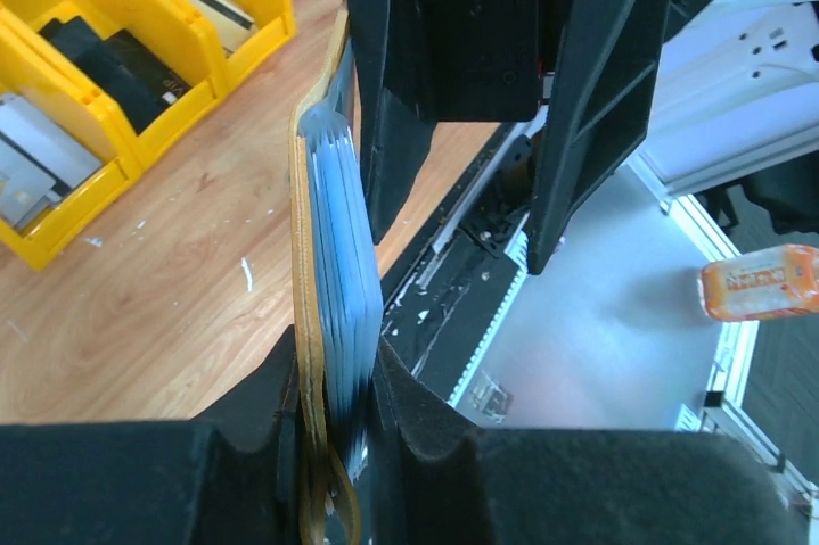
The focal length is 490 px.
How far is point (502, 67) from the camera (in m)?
0.177
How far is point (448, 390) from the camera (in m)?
0.550
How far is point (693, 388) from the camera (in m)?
0.753
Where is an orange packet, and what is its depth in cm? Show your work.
Location: (764, 285)
Edges: (757, 250), (765, 318)
Apparent span = √((765 - 757)² + (318 - 250)²) = 68 px
Actual span ≈ 10.4 cm
Distance from the camera = focal length × actual span / apparent span = 490 × 10.4 / 68 = 74.9 cm
